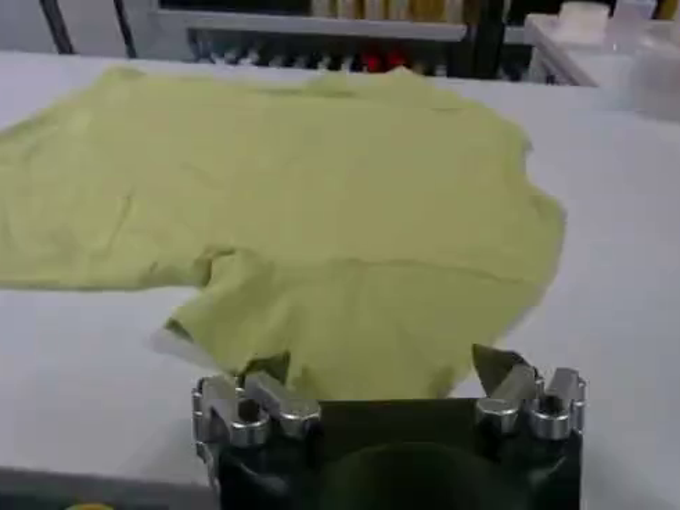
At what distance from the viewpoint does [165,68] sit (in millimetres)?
662

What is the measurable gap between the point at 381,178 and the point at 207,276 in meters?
0.18

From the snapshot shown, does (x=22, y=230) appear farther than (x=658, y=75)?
No

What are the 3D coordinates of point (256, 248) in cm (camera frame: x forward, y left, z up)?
(32.5, 5.7, 0.4)

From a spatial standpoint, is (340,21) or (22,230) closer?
(22,230)

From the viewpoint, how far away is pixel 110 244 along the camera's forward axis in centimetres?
33.0

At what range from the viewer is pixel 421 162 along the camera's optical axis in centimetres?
43.2

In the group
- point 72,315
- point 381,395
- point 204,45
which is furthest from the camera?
point 204,45

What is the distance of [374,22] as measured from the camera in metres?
1.24

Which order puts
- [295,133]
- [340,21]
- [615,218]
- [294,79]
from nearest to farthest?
[615,218] < [295,133] < [294,79] < [340,21]

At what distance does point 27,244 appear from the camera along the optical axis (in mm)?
332

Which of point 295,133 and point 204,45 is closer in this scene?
point 295,133

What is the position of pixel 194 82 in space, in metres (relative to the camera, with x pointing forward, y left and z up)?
(0.607, 0.186, 0.221)

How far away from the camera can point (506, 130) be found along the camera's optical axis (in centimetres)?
48.8

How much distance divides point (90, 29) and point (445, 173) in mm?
2036

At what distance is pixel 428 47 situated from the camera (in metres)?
1.43

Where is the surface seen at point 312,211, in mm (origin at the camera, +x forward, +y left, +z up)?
(366, 21, 34)

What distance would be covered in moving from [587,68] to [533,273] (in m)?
0.58

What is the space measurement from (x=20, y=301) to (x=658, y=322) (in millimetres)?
387

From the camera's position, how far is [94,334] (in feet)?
0.87

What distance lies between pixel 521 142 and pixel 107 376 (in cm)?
42.5

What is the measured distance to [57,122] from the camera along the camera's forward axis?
505mm

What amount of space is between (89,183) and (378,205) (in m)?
0.24
